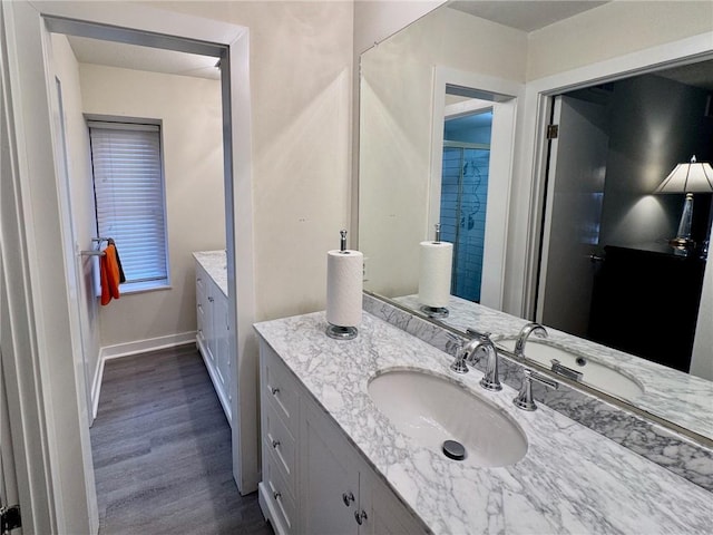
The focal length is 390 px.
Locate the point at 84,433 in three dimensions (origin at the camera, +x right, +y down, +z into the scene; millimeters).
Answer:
(-1057, 642, 1521)

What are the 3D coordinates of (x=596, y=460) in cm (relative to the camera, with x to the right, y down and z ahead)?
(52, 42, 84)

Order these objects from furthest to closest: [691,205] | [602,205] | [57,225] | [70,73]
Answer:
[70,73]
[57,225]
[602,205]
[691,205]

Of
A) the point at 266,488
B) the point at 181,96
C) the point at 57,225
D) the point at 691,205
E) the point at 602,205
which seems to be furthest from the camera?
the point at 181,96

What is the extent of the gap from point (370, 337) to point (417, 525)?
86 cm

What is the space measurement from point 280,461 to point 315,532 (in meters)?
0.35

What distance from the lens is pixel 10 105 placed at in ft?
3.88

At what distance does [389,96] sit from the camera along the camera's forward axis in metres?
1.76

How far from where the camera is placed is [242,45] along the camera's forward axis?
60.2 inches

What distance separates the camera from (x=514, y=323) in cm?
124

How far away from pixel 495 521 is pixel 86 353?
8.00 feet

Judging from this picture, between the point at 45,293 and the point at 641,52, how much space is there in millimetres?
1865

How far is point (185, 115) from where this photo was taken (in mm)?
3307

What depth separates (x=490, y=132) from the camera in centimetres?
130

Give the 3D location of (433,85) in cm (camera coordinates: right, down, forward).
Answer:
(30, -71, 154)

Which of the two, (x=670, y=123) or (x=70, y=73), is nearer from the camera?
(x=670, y=123)

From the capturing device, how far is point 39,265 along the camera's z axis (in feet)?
4.33

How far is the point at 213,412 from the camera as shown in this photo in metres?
2.54

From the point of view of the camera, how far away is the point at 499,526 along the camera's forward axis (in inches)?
27.1

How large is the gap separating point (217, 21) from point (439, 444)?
1.67 meters

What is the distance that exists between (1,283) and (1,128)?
0.47 metres

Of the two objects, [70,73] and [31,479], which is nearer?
[31,479]

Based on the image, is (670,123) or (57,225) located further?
(57,225)
